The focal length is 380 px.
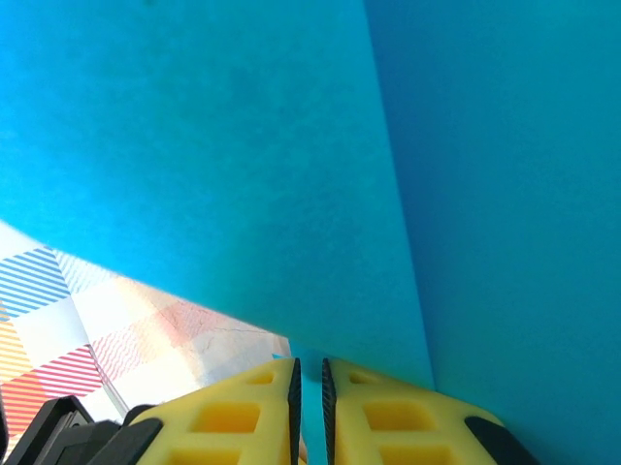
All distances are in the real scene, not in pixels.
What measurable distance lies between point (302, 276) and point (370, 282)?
0.44 inches

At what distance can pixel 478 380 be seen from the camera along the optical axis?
0.202 ft

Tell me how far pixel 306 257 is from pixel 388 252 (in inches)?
0.52

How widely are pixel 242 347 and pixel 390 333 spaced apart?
8.1 centimetres

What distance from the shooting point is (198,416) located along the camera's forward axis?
6.6 centimetres

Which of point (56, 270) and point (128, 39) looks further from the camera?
point (56, 270)

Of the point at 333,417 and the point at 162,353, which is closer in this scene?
the point at 333,417

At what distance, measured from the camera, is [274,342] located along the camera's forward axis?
11.5 cm

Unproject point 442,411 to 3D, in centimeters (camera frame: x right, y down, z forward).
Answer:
(2.3, 3.0, 6.5)

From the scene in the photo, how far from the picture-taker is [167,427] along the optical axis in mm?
61

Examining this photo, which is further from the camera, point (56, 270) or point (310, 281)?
point (56, 270)

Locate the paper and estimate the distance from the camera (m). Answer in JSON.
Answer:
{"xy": [292, 145], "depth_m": 0.054}

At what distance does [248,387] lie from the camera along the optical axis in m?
0.07

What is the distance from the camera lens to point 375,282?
0.206ft

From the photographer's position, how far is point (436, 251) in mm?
57

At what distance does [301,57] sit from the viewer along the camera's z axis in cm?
5.0

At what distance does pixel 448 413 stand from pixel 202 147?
0.06 meters

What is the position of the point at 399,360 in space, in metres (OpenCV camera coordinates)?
(0.017, 0.023, 0.069)
